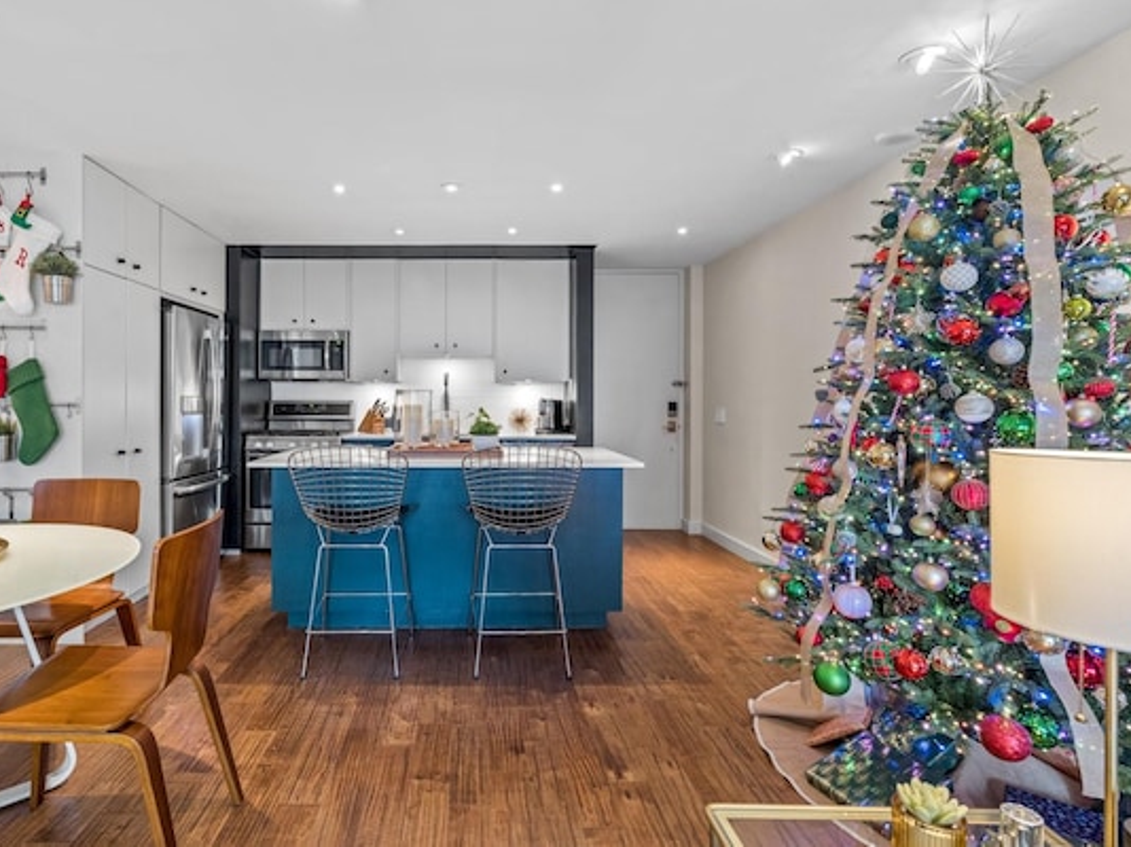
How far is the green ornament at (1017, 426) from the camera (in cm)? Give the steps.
Edges: (994, 428), (1036, 428)
Physical size: about 10.6 cm
Size in the image = 1036 - 994 = 42 px
Focal length: about 640 px
Distance from the camera = focal length * physical size / size in the image = 640 * 10.6 / 42 = 161.5 cm
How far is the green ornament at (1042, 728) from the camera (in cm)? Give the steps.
Edges: (1018, 721), (1059, 722)
Physical size: about 9.8 cm
Size in the image = sqrt((1059 - 1018)^2 + (722 - 721)^2) = 41 px
Distance from the camera = focal length * physical size / size in the image = 640 * 9.8 / 41 = 153.0 cm
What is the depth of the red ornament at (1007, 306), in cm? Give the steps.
Edges: (985, 304), (1024, 304)
Physical size: about 9.9 cm
Size in the image = 1024 - 985 = 39 px
Distance from the camera = focal length * physical size / size in the image = 640 * 9.9 / 39 = 162.5 cm
